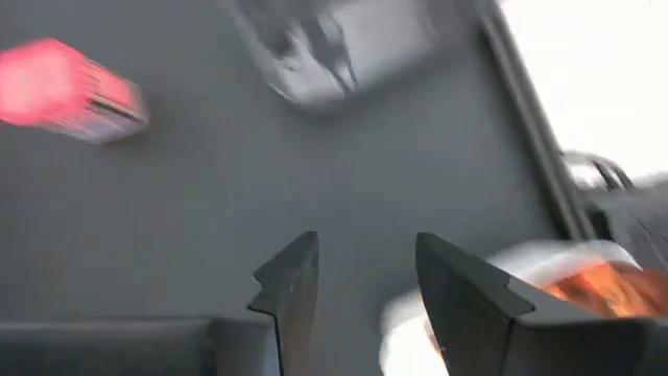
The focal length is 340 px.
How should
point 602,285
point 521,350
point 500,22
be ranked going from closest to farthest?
point 521,350 → point 602,285 → point 500,22

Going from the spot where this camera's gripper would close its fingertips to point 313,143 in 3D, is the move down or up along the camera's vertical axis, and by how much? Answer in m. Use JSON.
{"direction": "up", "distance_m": 0.063}

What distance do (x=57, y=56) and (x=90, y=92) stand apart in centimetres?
3.1

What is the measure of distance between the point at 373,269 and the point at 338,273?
3.3 centimetres

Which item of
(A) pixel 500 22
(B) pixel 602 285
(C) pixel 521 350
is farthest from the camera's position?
(A) pixel 500 22

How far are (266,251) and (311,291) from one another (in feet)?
0.779

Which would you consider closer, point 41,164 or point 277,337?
point 277,337

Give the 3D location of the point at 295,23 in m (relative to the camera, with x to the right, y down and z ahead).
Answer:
(-0.038, -0.163, 0.332)

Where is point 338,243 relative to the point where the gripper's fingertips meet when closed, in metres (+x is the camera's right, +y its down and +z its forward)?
(-0.007, 0.033, 0.216)

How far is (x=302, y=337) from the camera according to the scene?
0.293 feet

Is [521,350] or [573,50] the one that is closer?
[521,350]

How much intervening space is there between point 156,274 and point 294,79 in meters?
0.231

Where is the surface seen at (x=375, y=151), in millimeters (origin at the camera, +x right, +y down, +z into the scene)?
(39, -36, 328)

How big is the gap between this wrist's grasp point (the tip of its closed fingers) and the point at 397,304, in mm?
236

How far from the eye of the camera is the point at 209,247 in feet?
1.071

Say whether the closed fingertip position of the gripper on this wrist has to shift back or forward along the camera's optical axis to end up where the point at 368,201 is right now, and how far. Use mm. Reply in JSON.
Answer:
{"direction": "forward", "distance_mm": 217}

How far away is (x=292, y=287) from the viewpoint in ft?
0.235

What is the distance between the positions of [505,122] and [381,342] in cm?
24.1

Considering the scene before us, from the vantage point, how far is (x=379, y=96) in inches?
12.97

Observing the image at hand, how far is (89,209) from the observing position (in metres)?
0.329

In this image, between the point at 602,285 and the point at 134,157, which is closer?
the point at 602,285

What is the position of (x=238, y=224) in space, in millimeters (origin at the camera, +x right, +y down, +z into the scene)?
(-92, 33, 327)

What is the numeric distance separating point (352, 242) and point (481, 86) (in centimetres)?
19.6

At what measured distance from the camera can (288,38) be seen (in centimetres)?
33.2

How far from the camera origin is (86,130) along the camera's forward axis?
1.011ft

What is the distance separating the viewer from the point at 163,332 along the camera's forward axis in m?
0.035

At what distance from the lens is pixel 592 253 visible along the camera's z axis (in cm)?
24.3
